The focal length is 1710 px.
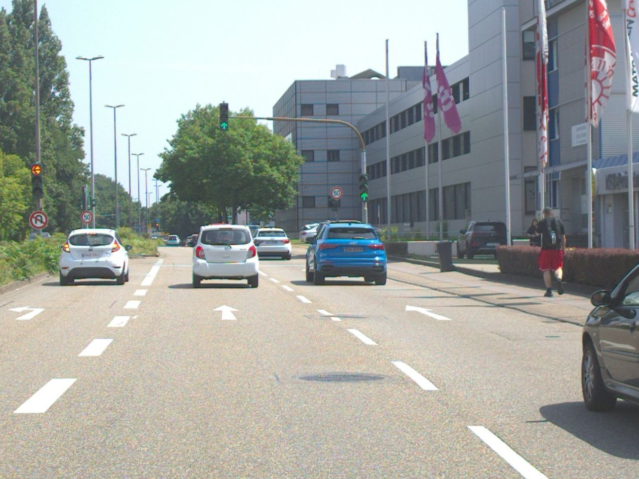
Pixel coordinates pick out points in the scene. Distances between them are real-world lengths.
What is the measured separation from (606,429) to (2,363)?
779 cm

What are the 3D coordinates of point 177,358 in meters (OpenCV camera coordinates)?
(-1.63, 1.36, 19.51)

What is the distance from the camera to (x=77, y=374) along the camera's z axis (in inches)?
675

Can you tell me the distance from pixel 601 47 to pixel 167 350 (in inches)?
755

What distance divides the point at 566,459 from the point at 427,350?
31.1 ft

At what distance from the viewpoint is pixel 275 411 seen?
14.0 metres

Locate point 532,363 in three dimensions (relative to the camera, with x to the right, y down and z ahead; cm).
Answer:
(239, 138, 1925)

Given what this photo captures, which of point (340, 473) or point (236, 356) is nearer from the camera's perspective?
point (340, 473)

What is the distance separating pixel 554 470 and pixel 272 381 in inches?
233

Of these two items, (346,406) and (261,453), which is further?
(346,406)

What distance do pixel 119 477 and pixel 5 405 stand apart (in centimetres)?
412

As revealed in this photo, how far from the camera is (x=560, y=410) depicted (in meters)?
14.5

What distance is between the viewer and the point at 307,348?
2127 centimetres

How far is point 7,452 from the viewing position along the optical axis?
37.3 feet

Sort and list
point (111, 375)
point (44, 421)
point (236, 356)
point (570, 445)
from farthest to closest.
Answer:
point (236, 356) > point (111, 375) > point (44, 421) > point (570, 445)

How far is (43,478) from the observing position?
10210 mm

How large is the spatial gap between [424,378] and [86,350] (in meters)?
5.00

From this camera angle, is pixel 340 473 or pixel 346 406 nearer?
pixel 340 473

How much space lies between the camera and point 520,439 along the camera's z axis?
1235 centimetres

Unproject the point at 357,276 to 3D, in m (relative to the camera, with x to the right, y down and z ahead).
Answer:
(0.94, 0.91, 42.59)

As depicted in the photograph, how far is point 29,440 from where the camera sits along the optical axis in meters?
12.0

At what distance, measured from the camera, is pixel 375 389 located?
1593 cm

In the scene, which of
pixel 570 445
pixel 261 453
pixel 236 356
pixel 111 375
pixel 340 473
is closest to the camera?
pixel 340 473
